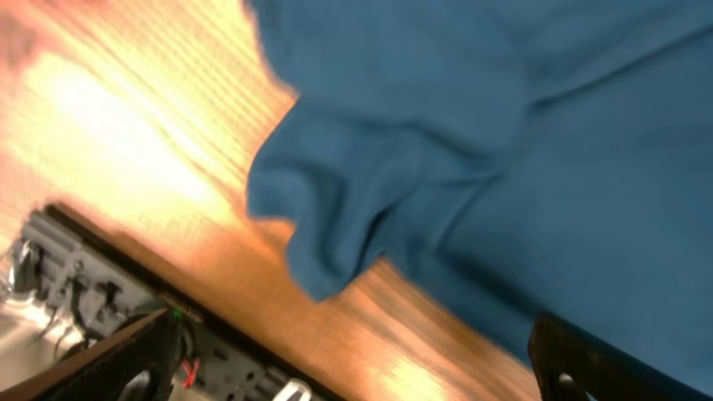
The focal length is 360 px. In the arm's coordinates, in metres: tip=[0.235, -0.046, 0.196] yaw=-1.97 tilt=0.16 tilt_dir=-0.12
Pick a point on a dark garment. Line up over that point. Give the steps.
Dark garment: at (486, 150)
Where the gripper would land: (368, 164)
Error right in the image ≈ 0.094 m
Error up in the image ≈ 0.013 m
Image right, in the arm's axes = (cos(yaw), sin(yaw)) = (cos(-1.97), sin(-1.97)) = (-0.389, -0.921)
Image up, in the arm's axes = (-sin(yaw), cos(yaw)) = (0.921, -0.389)
Move = error right × image right + error up × image up = 0.094 × (-0.389, -0.921) + 0.013 × (0.921, -0.389) = (-0.025, -0.092) m
New position = tip + move = (0.235, -0.046) + (-0.025, -0.092) = (0.210, -0.138) m
Length of the move = √((-0.025)² + (-0.092)²) = 0.095 m
Already lined up (within 0.02 m)? 0.095 ≥ 0.02, so no
